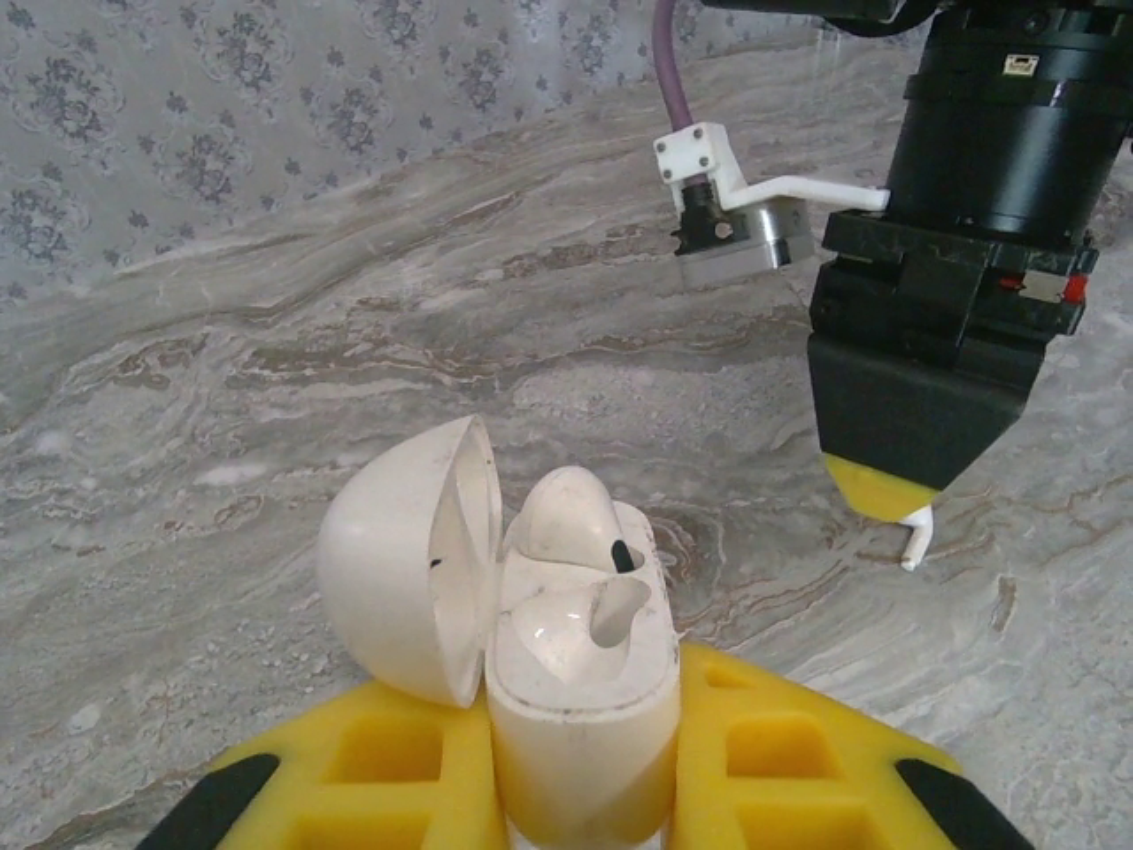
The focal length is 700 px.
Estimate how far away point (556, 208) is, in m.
0.479
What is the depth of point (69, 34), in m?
0.421
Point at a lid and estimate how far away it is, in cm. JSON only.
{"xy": [411, 530], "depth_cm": 6.7}
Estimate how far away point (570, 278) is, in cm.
41.3
